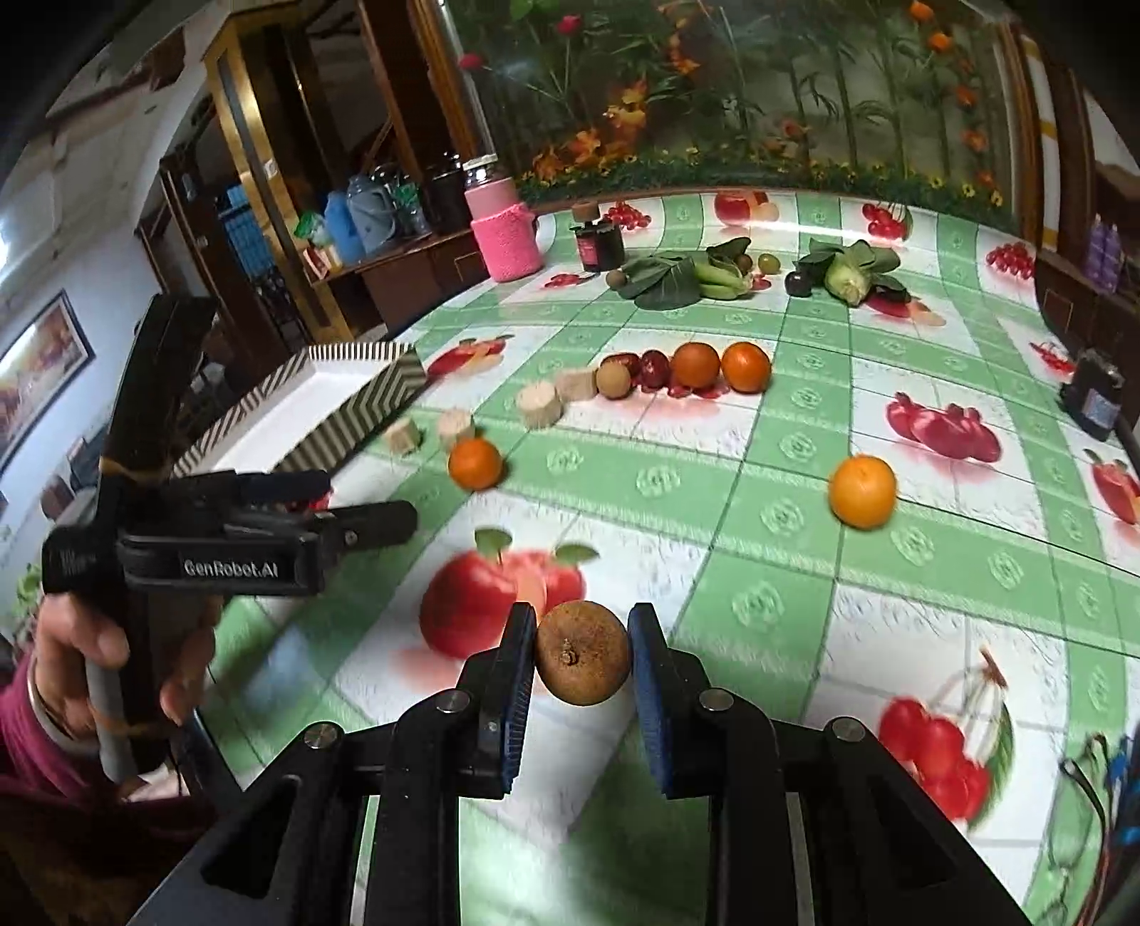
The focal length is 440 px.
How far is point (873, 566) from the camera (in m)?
0.161
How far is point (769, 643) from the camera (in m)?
0.152
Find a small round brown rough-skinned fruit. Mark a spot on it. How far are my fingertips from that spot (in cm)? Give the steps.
Where the fingertips would meet: at (577, 627), depth ≈ 12.9 cm
Small round brown rough-skinned fruit: at (583, 652), depth ≈ 10.7 cm
Forward = object depth - fingertip depth = 10.7 - 12.9 = -2.2 cm
Right of the fingertips ≈ 0.1 cm
Down from the fingertips ≈ 0.1 cm
Distance = √(forward² + right² + down²) = √((-2.2)² + 0.1² + 0.1²) = 2.2 cm
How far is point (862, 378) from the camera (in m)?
0.249
